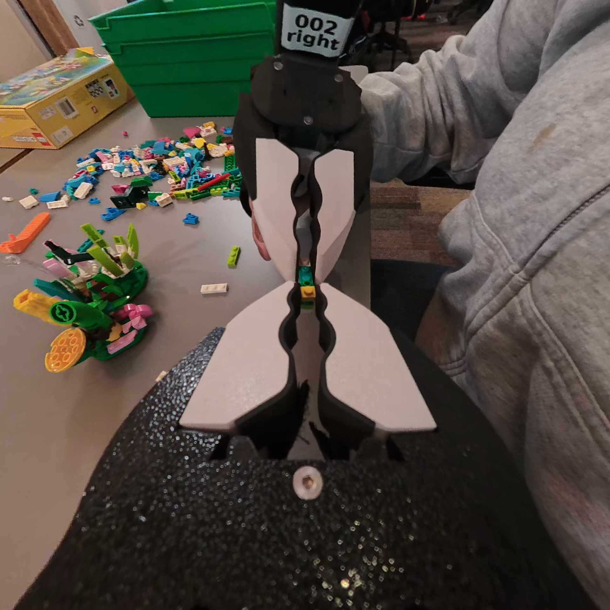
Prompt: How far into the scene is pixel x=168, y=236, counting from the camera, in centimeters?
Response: I'd say 28.9 cm.

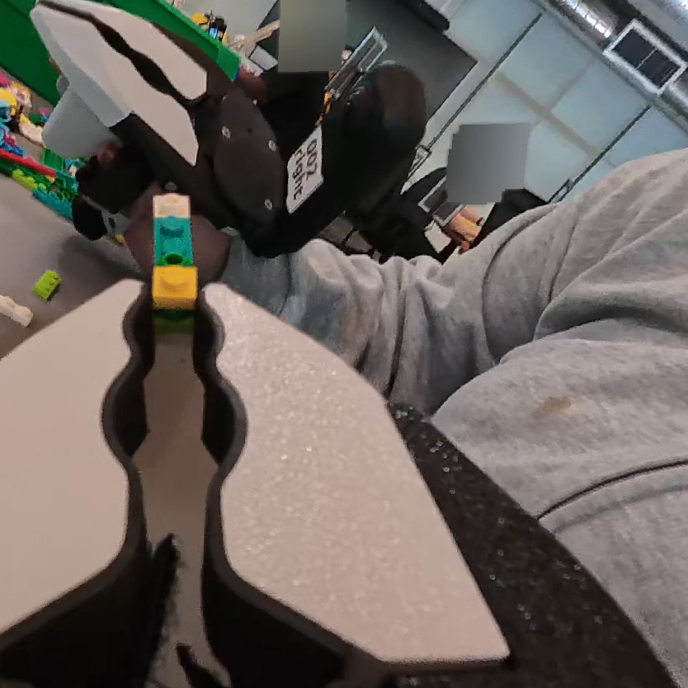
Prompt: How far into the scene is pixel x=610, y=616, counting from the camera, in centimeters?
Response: I'd say 7.7 cm.

